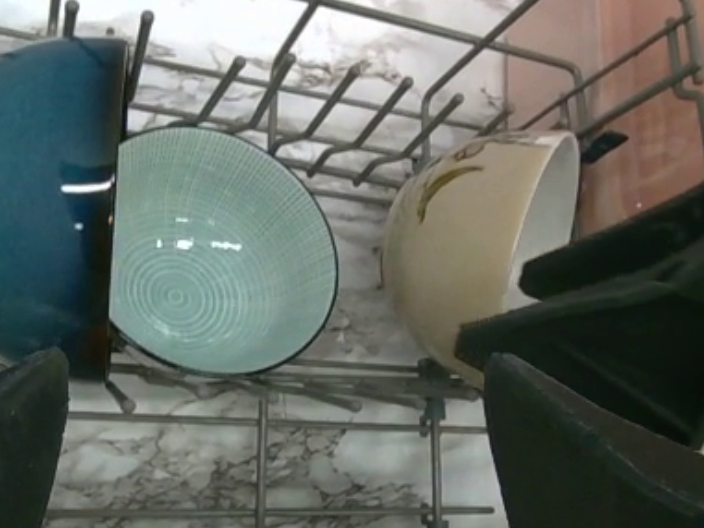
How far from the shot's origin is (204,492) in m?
0.340

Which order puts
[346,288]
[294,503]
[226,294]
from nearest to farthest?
[226,294] → [294,503] → [346,288]

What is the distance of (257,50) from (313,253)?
0.161 m

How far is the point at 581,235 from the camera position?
1.231 ft

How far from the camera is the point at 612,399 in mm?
217

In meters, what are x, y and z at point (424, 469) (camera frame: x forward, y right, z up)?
(0.392, 0.039, -0.111)

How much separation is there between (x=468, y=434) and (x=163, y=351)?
19.2 centimetres

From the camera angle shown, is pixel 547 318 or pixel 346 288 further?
pixel 346 288

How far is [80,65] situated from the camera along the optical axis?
0.217 m

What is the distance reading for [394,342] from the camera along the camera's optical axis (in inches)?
16.02

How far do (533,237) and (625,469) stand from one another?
0.847 feet

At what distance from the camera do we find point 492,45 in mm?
361

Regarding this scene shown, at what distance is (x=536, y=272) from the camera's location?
0.286 metres

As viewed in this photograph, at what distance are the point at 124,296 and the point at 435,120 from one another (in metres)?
0.219

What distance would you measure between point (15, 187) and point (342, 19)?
299mm

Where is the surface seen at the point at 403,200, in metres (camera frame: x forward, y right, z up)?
(0.318, 0.022, 0.028)

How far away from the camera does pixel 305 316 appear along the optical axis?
0.306 metres

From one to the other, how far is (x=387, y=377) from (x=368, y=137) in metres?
0.148

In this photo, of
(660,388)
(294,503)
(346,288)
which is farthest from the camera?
(346,288)

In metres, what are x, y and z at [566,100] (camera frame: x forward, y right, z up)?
(0.392, 0.113, 0.087)

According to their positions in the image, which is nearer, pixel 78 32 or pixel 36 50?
pixel 36 50

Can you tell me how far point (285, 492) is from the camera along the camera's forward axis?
35.7 centimetres

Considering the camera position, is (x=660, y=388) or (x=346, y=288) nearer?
(x=660, y=388)
